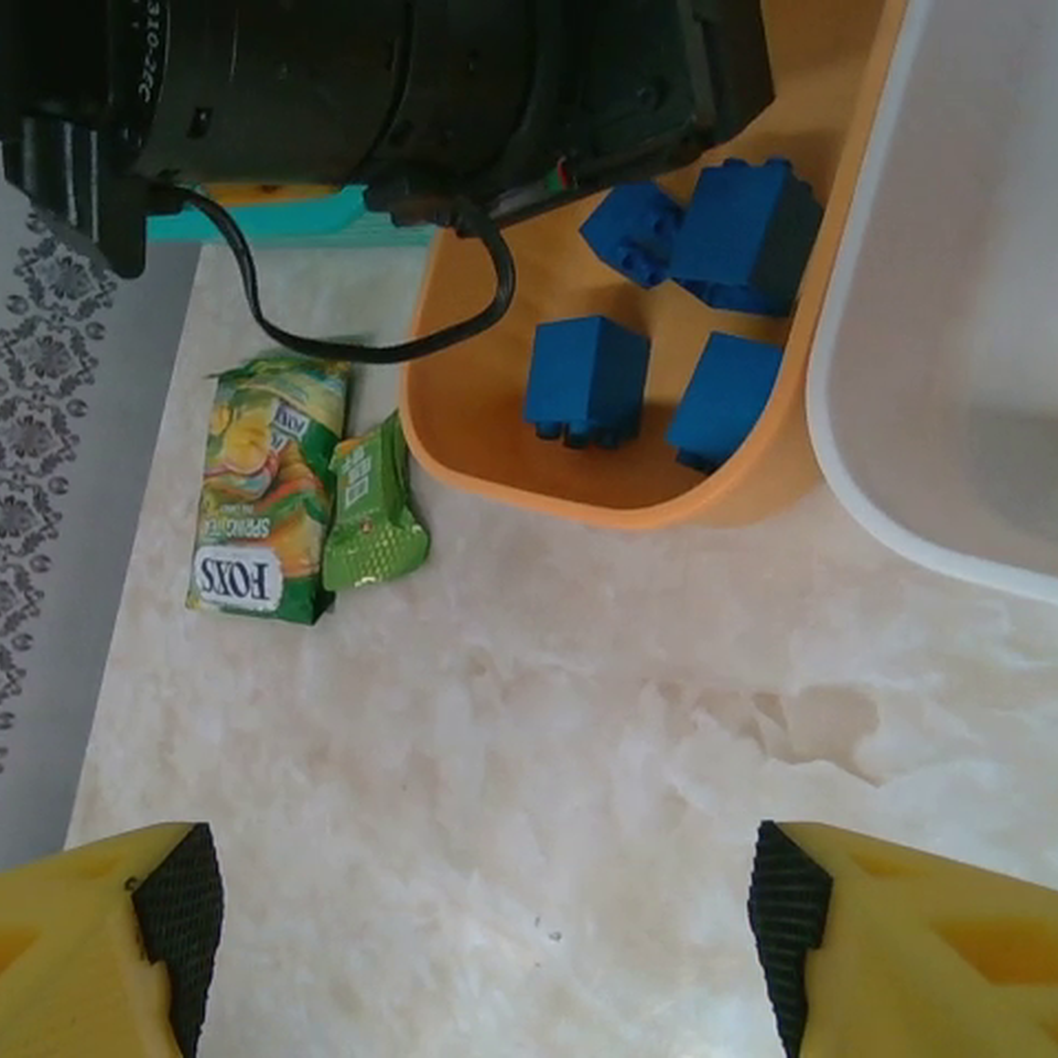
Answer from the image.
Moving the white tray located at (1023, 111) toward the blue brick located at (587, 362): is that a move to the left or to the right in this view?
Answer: left
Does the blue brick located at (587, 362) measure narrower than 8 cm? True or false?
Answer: true
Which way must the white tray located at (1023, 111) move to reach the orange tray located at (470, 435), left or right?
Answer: left
